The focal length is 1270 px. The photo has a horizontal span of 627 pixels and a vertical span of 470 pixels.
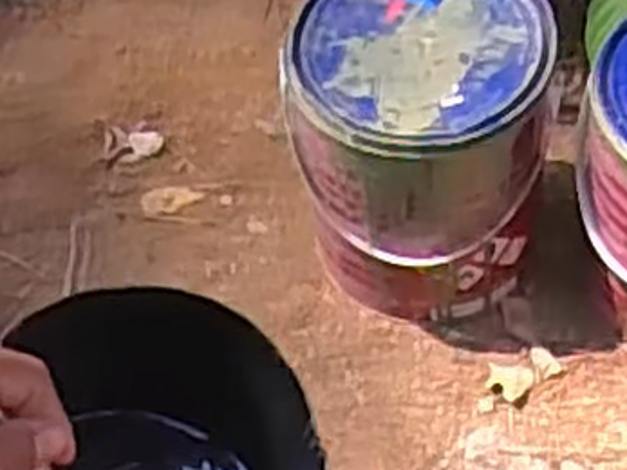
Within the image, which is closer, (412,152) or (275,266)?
(412,152)

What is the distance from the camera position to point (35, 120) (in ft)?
3.44

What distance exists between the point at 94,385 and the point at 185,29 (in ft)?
1.25

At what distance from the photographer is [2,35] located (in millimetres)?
1115

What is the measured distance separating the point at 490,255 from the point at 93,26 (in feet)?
1.48

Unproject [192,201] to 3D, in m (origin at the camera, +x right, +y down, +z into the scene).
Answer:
(-0.092, -0.025, 0.979)

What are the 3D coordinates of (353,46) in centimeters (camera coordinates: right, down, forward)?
(2.5, -11.5, 78.1)

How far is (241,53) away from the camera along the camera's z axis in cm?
105.6

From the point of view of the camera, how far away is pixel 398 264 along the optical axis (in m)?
0.82

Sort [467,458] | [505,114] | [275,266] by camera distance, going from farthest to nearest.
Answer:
1. [275,266]
2. [467,458]
3. [505,114]

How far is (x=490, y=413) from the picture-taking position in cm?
84.2

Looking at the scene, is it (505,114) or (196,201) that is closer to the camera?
(505,114)

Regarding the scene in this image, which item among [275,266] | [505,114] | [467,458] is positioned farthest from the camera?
[275,266]

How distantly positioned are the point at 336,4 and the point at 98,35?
1.170 feet

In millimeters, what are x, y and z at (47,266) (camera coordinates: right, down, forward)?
(-198, 24, 964)

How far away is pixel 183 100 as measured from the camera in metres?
1.04

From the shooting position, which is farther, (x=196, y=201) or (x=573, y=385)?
(x=196, y=201)

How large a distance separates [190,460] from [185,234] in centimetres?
22.1

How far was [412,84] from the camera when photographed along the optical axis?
0.76 metres

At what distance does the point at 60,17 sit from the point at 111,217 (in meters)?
0.23

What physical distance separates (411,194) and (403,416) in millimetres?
173

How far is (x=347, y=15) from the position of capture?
79.4 centimetres

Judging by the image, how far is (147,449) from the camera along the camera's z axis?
79.8 centimetres
